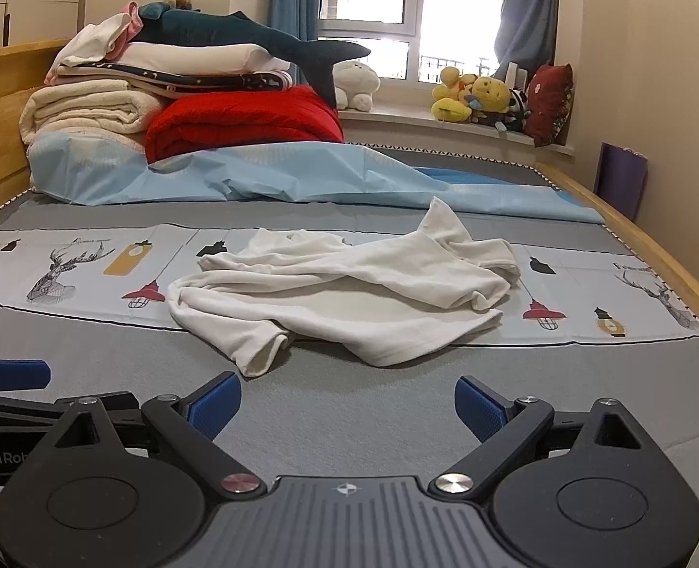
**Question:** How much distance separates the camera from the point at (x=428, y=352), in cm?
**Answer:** It's roughly 42.7 cm from the lens.

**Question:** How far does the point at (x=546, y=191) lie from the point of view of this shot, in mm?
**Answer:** Its depth is about 1039 mm.

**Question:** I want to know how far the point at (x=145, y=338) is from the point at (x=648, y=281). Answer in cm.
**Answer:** Somewhere around 96.6 cm.

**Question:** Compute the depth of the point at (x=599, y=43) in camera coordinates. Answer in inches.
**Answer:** It's roughly 39.4 in from the lens.

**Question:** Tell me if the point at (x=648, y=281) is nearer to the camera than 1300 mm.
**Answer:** yes

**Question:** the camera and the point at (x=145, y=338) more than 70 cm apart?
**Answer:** no

